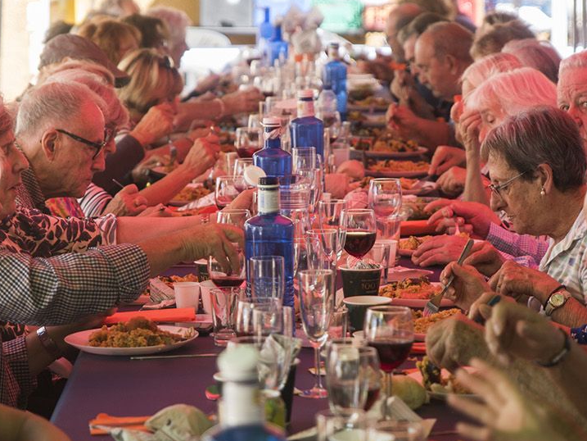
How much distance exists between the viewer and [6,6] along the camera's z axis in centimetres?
1869

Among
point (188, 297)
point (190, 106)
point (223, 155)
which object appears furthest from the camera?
point (190, 106)

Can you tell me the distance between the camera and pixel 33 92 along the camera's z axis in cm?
434

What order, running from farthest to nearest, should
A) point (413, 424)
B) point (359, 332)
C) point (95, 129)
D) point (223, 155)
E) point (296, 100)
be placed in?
point (296, 100) > point (223, 155) > point (95, 129) > point (359, 332) > point (413, 424)

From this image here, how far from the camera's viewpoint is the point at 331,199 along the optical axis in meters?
4.86

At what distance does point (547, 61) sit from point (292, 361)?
394 centimetres

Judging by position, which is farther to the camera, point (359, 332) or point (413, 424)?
point (359, 332)

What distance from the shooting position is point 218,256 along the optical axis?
356cm

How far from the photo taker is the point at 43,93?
4.29 meters

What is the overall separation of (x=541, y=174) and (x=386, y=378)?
1.60m

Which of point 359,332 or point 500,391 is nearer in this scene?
point 500,391

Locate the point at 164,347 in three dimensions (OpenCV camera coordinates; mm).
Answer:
(-289, 285, 3119)

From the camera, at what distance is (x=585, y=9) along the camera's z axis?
9.78 meters

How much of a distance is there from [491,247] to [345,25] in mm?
11554

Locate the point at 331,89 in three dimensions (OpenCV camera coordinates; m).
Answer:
(0.21, -0.72, 7.74)

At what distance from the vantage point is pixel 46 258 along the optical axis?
3.56 metres

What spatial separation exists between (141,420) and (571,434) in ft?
2.54

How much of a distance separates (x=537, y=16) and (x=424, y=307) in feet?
40.5

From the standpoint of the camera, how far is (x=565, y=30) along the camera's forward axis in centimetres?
1244

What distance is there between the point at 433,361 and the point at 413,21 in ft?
22.8

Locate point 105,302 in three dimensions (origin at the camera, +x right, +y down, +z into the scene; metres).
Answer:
(-0.47, 0.20, 3.46)

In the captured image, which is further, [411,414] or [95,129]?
[95,129]

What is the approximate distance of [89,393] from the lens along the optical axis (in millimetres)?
2770
